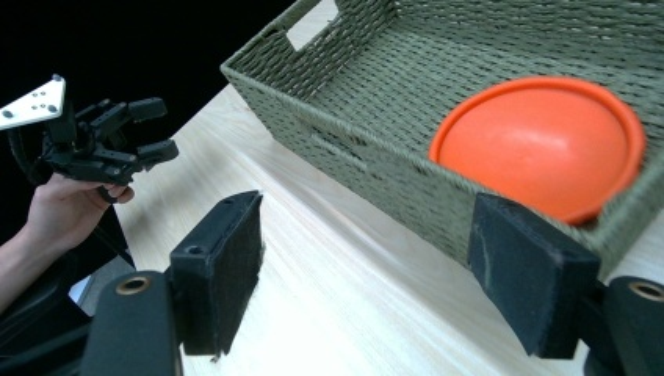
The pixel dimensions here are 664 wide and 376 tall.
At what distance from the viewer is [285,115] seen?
0.330 metres

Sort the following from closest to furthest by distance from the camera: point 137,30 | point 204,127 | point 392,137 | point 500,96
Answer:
1. point 500,96
2. point 392,137
3. point 204,127
4. point 137,30

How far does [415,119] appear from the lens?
0.370 m

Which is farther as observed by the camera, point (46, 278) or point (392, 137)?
point (46, 278)

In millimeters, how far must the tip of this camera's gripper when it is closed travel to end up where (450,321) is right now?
179

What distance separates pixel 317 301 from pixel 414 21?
15.58 inches

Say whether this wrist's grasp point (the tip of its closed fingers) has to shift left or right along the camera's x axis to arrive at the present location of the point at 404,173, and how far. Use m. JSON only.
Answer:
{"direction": "right", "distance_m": 0.037}

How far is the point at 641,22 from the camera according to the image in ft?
0.947

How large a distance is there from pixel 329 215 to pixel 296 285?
0.078 m

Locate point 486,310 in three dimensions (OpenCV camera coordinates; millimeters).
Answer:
(110, 88, 240)

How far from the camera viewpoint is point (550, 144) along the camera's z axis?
0.268 metres

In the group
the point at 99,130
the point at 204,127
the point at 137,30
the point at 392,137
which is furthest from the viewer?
the point at 137,30

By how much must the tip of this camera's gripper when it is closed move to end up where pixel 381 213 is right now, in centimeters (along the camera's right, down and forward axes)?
(3.9, 1.8, 21.3)

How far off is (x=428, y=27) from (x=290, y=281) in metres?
0.371

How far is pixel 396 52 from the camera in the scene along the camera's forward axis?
1.477 ft

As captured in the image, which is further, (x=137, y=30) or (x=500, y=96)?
(x=137, y=30)

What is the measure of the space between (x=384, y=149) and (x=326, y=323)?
6.41 inches

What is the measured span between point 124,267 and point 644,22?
192.4 centimetres

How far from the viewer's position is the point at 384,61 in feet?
1.480

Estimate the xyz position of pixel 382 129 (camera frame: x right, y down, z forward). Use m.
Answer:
(0.058, -0.066, 0.384)

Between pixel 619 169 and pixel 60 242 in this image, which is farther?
pixel 60 242

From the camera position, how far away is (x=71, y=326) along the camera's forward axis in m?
0.480

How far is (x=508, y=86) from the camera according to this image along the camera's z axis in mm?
304

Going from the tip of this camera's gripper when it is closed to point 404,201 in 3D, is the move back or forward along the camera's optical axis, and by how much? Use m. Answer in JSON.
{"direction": "forward", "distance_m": 0.141}

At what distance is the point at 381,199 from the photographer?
300 millimetres

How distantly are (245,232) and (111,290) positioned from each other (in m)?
0.031

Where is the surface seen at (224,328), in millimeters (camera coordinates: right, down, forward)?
(-24, 32, 77)
